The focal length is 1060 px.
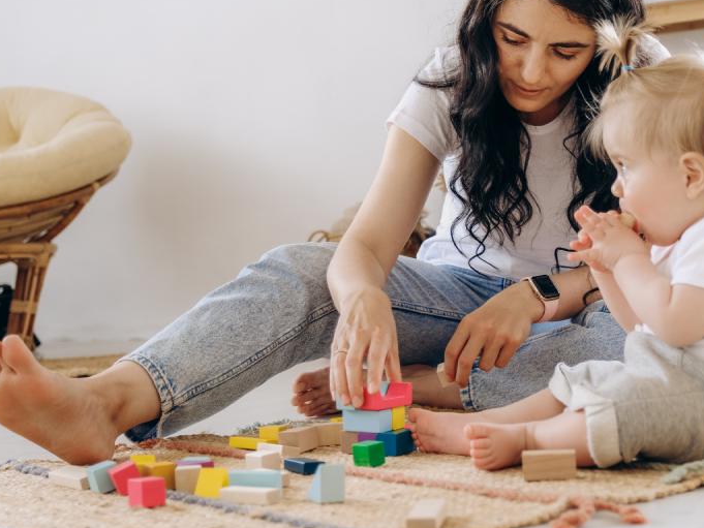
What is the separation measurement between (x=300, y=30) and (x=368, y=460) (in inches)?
89.5

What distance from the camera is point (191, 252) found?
3.29 metres

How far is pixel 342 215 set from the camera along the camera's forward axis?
2.99m

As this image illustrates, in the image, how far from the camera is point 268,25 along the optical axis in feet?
10.5

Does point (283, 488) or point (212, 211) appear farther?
point (212, 211)

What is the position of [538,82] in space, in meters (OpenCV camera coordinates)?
(0.23, -0.22, 1.29)

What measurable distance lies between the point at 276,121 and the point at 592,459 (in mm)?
2339

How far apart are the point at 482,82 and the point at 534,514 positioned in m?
0.68

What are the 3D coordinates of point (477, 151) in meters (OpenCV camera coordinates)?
(0.17, -0.15, 1.40)

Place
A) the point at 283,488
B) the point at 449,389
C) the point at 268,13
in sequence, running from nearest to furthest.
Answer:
the point at 283,488
the point at 449,389
the point at 268,13

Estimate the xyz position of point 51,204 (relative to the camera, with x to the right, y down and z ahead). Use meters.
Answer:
(-0.75, -0.15, 2.70)

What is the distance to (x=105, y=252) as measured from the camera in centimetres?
341

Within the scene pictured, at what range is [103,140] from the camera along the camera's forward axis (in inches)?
108

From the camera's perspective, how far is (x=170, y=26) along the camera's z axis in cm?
333

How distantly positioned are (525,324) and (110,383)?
480 mm

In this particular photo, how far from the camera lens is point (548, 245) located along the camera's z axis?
4.82ft

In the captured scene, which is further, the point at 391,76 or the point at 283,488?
the point at 391,76

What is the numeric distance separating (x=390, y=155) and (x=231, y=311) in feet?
1.03

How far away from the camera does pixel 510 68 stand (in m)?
1.33

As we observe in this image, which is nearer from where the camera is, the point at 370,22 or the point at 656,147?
the point at 656,147

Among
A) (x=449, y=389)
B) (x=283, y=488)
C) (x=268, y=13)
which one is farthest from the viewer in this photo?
(x=268, y=13)

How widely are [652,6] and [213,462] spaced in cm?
185

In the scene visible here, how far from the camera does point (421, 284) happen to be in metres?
1.42
